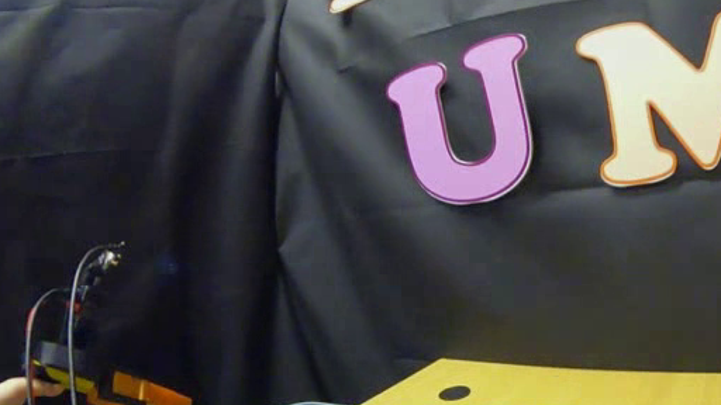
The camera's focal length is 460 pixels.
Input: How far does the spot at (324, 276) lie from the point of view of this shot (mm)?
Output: Approximately 1125 mm
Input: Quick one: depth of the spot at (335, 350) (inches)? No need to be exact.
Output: Approximately 45 in
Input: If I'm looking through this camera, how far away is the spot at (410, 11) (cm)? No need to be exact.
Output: Approximately 89 cm
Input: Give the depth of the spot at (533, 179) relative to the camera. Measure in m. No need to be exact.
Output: Approximately 0.75 m
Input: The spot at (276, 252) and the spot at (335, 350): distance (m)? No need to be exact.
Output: Approximately 0.33 m
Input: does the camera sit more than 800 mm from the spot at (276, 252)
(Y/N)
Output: Y
